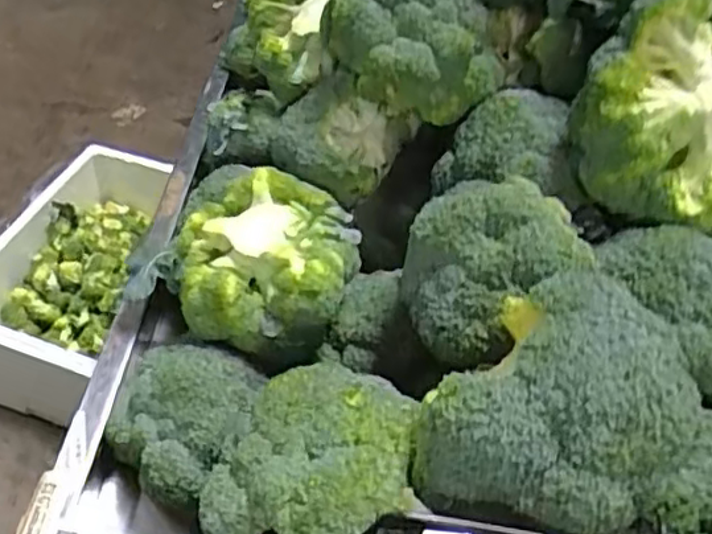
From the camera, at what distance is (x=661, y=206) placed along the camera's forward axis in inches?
18.92

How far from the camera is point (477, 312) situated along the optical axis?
0.41m

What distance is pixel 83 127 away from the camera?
2084 millimetres

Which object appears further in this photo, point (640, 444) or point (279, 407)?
point (279, 407)

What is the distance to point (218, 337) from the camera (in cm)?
47.5

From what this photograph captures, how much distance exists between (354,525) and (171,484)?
0.15 meters

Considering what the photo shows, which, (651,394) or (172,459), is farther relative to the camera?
(172,459)

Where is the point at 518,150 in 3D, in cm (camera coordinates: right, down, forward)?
(10.5, -7.7, 52.2)

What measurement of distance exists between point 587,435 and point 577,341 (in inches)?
1.47

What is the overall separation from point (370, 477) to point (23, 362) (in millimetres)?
1091

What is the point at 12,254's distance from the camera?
1.48 meters

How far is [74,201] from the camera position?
152.3 cm

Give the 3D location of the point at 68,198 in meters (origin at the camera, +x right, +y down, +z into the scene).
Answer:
(-0.604, -0.143, 1.549)

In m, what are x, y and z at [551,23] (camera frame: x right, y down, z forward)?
(0.139, -0.176, 0.579)

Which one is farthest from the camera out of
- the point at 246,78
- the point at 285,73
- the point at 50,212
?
the point at 50,212

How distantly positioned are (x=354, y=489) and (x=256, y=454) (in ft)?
0.20

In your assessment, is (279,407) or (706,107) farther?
(706,107)

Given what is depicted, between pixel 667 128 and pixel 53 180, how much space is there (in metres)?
1.39

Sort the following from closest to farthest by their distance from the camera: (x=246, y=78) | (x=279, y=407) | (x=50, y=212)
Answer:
(x=279, y=407), (x=246, y=78), (x=50, y=212)

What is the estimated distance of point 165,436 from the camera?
0.45 metres

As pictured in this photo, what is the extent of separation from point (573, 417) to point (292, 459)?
0.418 feet

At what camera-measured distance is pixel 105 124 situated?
2203mm

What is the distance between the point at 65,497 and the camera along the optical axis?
0.44m
